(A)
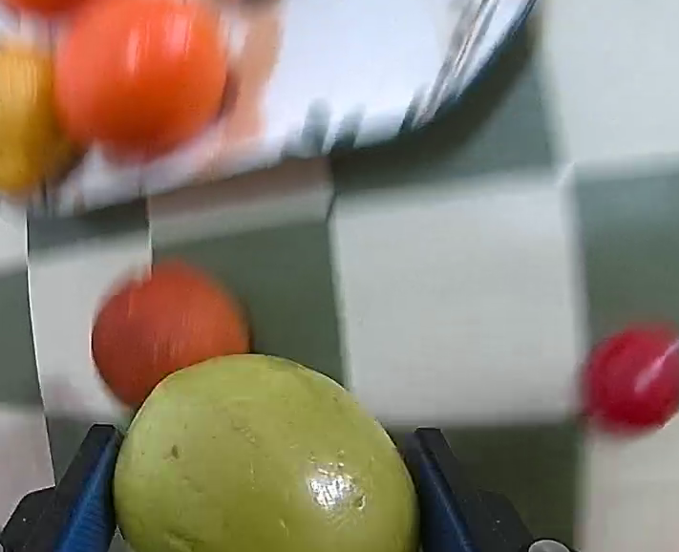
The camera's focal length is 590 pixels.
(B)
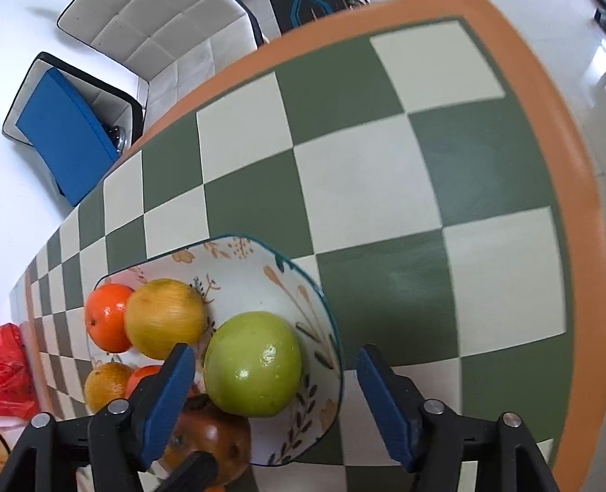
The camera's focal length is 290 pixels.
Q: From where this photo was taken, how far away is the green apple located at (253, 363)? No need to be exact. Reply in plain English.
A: That's 124 millimetres.
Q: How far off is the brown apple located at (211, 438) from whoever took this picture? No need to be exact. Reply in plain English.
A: Around 125 millimetres.
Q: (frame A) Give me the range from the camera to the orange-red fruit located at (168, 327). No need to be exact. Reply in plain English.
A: The orange-red fruit located at (168, 327) sits about 178 millimetres away.
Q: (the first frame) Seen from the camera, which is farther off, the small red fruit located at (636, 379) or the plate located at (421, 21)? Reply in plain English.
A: The plate is the more distant one.
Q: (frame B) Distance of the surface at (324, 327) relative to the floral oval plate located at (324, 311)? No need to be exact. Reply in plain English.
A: About 10 millimetres.
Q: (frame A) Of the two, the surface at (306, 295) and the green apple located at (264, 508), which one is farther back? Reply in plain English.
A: The surface at (306, 295) lies farther out.
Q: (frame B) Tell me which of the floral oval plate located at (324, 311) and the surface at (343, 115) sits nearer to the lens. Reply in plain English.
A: It's the floral oval plate located at (324, 311).
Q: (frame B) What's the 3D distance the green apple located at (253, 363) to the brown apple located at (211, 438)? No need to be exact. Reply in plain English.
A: About 55 millimetres apart.
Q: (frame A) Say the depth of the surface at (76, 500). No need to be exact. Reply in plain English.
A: It's about 85 millimetres away.
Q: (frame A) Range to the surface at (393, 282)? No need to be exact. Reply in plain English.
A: It's roughly 198 millimetres from the lens.
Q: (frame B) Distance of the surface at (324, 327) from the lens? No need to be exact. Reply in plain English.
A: It's roughly 146 millimetres from the lens.
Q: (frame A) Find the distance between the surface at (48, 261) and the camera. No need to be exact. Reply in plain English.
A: Roughly 256 millimetres.
